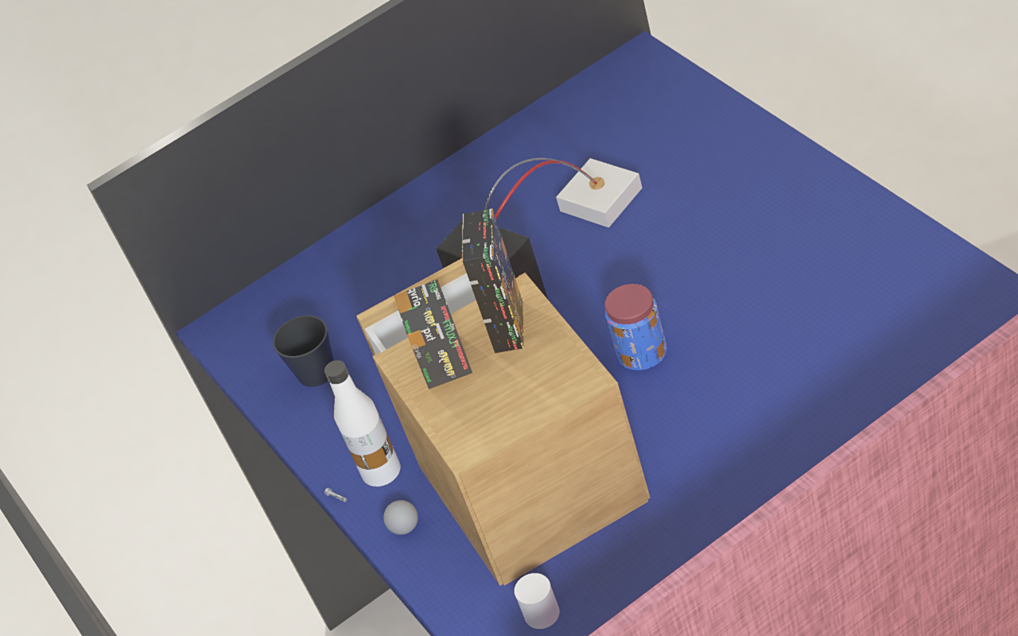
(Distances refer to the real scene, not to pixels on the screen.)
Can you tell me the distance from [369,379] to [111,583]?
4.214 feet

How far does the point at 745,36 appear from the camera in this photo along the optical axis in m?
4.555

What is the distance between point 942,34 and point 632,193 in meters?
1.776

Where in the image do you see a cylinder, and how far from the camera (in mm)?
(537, 601), 2348 mm

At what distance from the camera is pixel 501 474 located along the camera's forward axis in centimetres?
231.3

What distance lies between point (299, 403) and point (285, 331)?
11.4cm

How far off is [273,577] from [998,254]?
1694mm

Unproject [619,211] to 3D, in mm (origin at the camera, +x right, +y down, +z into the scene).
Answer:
(180, -174, 2897)

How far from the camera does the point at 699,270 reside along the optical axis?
9.105 feet

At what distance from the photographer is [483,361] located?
2402mm

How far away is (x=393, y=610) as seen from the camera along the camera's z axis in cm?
357.9

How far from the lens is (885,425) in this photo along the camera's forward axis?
83.85 inches

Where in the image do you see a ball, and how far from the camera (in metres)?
[400,517], 2.520 metres

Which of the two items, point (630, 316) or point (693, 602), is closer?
point (693, 602)

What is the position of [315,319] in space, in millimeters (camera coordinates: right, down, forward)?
(-301, 3, 2780)

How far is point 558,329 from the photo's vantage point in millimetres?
2411

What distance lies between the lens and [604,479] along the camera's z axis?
2420mm

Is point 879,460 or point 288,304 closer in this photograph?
point 879,460

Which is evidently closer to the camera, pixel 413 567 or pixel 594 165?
pixel 413 567
